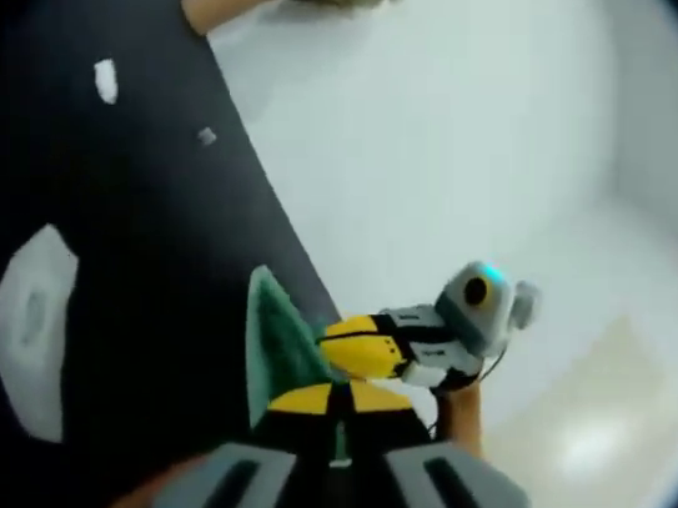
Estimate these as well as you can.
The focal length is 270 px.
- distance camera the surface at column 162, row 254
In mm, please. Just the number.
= 111
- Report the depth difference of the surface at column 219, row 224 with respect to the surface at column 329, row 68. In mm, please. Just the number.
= -236
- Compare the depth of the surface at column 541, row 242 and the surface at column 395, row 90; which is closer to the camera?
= surface at column 395, row 90
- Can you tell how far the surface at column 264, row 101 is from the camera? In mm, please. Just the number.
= 449
